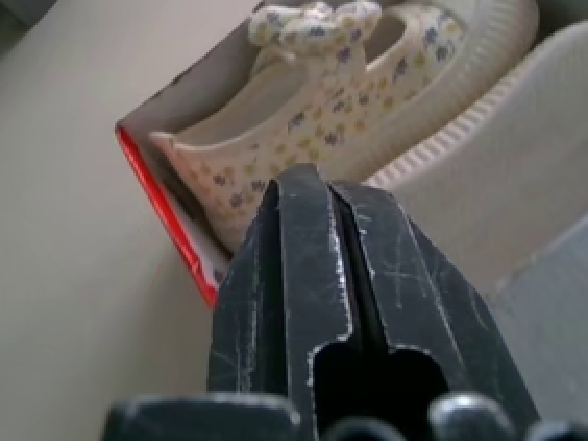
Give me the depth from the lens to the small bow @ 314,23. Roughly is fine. Maybe 0.23 metres.
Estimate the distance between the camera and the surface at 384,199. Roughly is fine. I'd say 0.08 metres.
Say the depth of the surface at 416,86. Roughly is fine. It's roughly 0.24 metres from the lens.
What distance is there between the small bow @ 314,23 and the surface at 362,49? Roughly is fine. About 0.02 metres.
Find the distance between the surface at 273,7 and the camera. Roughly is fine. Roughly 0.25 metres from the viewpoint.
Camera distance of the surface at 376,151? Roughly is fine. I'd estimate 0.24 metres.
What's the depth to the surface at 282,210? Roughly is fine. Its depth is about 0.08 metres.
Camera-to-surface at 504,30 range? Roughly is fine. Its depth is about 0.23 metres.
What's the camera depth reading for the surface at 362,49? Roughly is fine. It's about 0.23 metres away.
